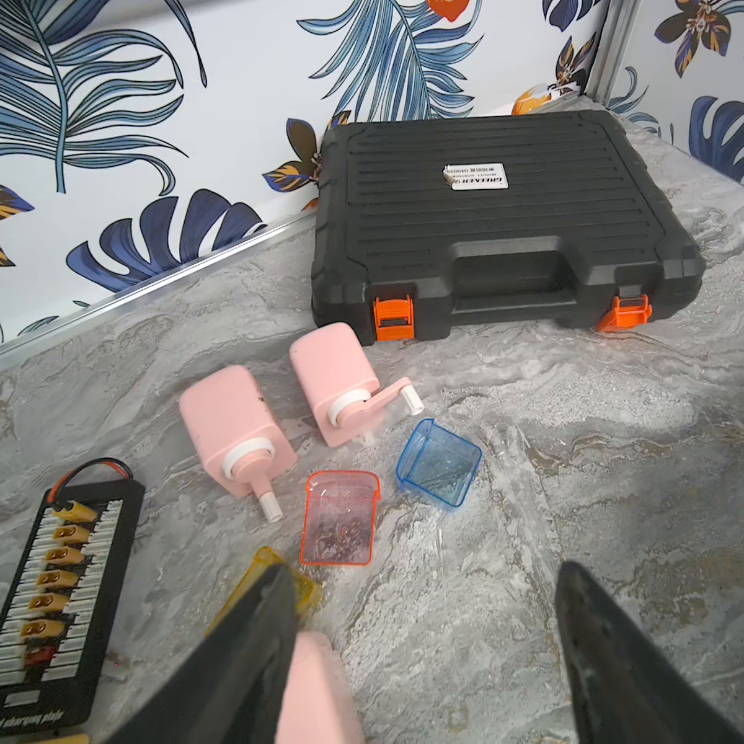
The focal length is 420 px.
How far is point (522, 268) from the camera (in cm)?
39.8
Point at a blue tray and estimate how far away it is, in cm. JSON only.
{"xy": [440, 460], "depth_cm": 35.6}
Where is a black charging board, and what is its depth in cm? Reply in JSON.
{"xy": [47, 611], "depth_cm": 28.0}
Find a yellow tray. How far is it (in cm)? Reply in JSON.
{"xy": [307, 597], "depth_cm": 29.9}
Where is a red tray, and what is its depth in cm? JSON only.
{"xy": [340, 519], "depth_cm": 33.1}
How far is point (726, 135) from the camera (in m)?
0.61
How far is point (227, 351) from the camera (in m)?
0.42
